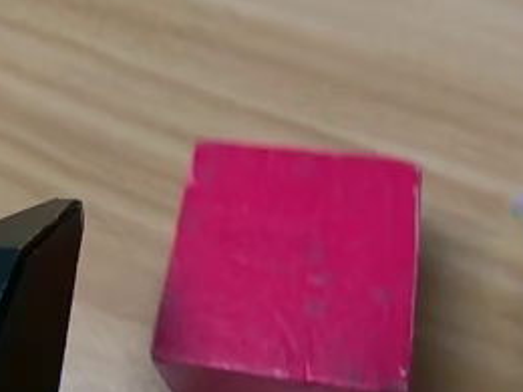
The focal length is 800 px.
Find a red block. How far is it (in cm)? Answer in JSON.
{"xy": [300, 288], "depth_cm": 13.1}
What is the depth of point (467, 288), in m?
0.17
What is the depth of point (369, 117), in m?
0.19
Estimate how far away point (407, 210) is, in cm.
13.6
